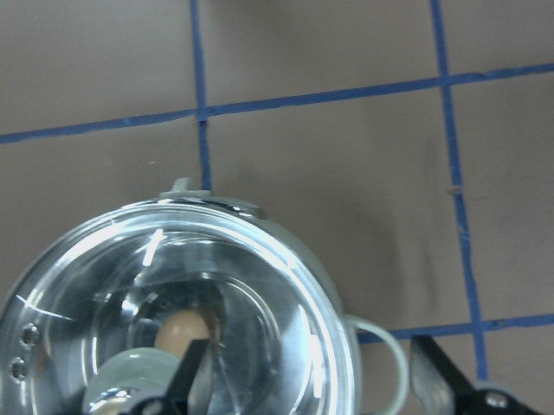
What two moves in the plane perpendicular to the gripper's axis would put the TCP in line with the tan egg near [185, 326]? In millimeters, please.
The gripper should go 86mm left and 49mm down.
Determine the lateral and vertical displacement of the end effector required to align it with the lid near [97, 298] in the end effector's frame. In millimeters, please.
Shift 162mm left and 32mm down.
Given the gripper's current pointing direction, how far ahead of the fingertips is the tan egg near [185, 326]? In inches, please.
5.9in more.
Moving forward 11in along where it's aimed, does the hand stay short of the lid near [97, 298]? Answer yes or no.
No
